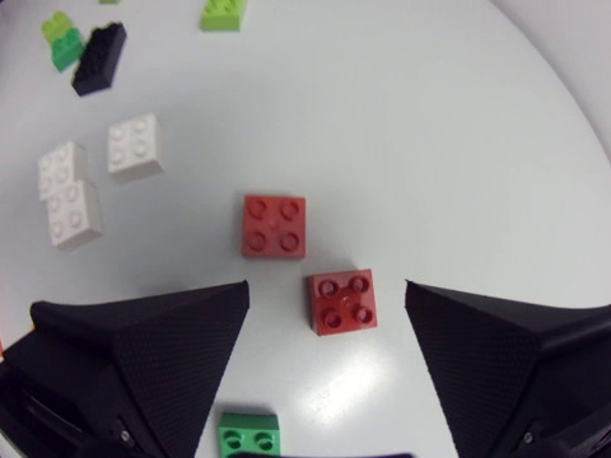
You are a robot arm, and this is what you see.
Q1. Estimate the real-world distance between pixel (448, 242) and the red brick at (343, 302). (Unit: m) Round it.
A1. 0.09m.

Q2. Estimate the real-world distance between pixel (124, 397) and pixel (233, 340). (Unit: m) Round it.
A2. 0.06m.

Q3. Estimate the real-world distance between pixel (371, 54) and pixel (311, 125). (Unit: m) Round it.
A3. 0.09m.

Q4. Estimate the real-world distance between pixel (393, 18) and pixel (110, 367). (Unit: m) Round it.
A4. 0.32m.

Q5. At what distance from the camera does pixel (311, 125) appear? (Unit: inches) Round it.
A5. 7in.

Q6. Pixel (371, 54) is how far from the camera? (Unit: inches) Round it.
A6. 8in.

